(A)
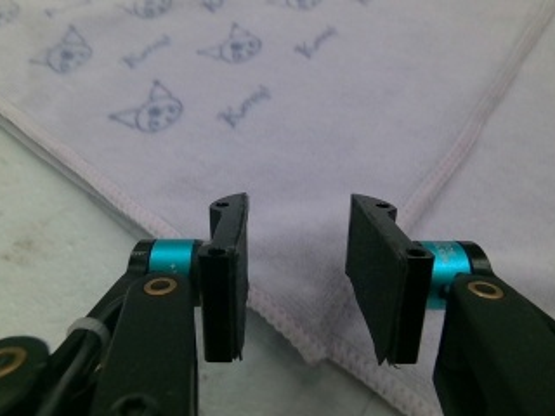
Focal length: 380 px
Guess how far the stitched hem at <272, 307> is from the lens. around 12 cm
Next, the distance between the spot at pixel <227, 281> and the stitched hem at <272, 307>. around 5 cm
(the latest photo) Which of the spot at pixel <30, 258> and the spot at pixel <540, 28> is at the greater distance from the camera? the spot at pixel <540, 28>
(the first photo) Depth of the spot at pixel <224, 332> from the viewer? around 7 cm
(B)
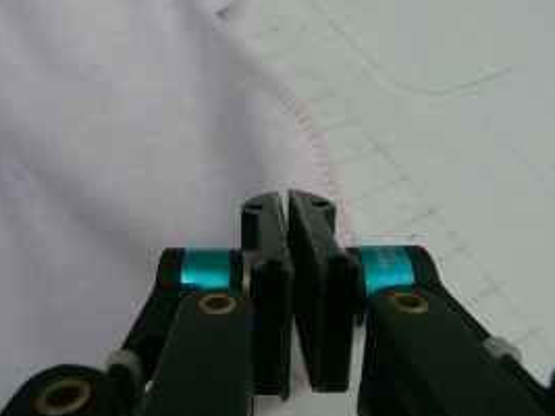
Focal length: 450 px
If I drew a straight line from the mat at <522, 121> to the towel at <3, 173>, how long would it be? around 24 cm
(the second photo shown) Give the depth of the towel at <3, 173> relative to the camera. around 16 cm
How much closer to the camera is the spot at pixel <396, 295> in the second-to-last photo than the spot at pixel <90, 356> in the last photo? 6 cm
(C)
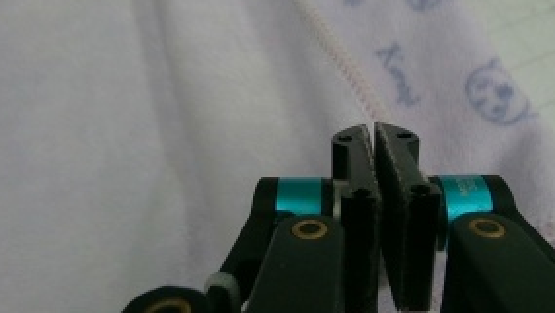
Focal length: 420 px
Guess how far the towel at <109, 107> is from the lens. around 17 cm
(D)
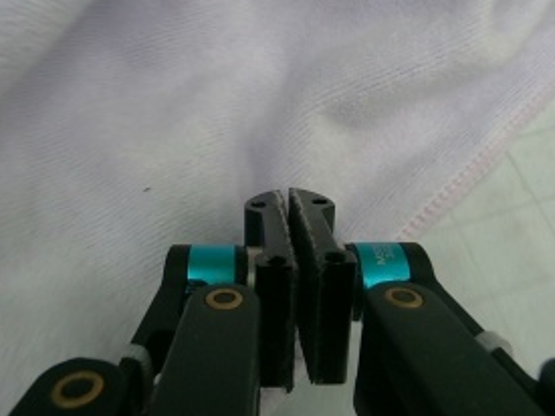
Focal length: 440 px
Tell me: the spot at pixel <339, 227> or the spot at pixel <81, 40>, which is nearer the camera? the spot at pixel <339, 227>
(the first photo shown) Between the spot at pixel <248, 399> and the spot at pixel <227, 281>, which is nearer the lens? the spot at pixel <227, 281>
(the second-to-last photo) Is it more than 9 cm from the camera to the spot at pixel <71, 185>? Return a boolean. true
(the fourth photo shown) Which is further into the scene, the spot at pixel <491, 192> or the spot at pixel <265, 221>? the spot at pixel <491, 192>
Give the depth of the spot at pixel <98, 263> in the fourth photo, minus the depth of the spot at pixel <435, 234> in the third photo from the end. -8 cm
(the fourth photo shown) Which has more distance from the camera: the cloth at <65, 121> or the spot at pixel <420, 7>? the spot at pixel <420, 7>
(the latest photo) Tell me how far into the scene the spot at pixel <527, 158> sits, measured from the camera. around 13 cm
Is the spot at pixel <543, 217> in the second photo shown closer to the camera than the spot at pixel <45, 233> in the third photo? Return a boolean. false
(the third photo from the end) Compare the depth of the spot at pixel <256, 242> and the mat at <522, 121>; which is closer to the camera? the spot at pixel <256, 242>
